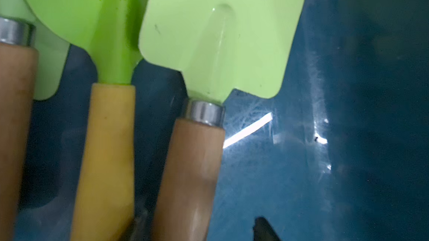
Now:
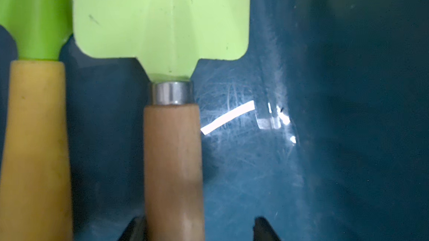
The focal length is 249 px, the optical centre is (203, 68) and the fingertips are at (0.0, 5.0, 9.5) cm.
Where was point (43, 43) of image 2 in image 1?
[120, 69]
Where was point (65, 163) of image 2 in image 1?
[132, 177]
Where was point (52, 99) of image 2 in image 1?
[127, 120]
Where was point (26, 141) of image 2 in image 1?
[104, 157]
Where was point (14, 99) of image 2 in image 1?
[96, 119]
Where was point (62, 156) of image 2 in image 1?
[130, 171]
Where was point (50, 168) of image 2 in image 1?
[121, 181]
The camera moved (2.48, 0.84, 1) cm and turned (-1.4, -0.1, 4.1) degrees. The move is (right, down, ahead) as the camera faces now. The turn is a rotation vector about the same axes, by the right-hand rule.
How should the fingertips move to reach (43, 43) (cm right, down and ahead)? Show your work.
Same point in image 1: (120, 69)
Lens distortion: small
With the camera's turn undone = (120, 69) rotated by (1.4, 0.1, -4.1) degrees = (121, 69)
Disparity in x = 121 − 43 = 78 px
Pixels from centre = 121 − 203 = -82 px
Depth = (focal length × move right − pixels from centre × move ahead) ÷ disparity = (249 × 2.48 − (-82) × 1) ÷ 78 = (617.52 − (-82)) ÷ 78 = 699.52 ÷ 78 = 9.0 cm
Right of the camera = (x − centre x) × depth ÷ focal length = (43 − 203) × 9.0 ÷ 249 = -5.8 cm
Down from the camera = (y − centre y) × depth ÷ focal length = (43 − 68) × 9.0 ÷ 249 = -0.9 cm
From the fingertips = (right, down, depth) − fingertips = (-5.8, -0.9, 9.0) − (0.0, 5.0, 9.5) = (-5.8, -5.9, -0.5) cm
Would the fingertips close on that exact spot? no
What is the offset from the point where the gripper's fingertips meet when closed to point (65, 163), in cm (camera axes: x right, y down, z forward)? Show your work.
Same point in image 1: (132, 177)
Lens distortion: small
With the camera's turn undone = (132, 177) rotated by (1.4, 0.1, -4.1) degrees = (141, 174)
Disparity in x = 141 − 65 = 76 px
Pixels from centre = 141 − 203 = -62 px
Depth = (focal length × move right − pixels from centre × move ahead) ÷ disparity = (249 × 2.48 − (-62) × 1) ÷ 76 = (617.52 − (-62)) ÷ 76 = 679.52 ÷ 76 = 8.9 cm
Right of the camera ≈ -5.0 cm
Down from the camera ≈ 3.2 cm
From the fingertips = (right, down, depth) − fingertips = (-5.0, 3.2, 8.9) − (0.0, 5.0, 9.5) = (-5.0, -1.8, -0.6) cm
Would the fingertips close on that exact spot? no
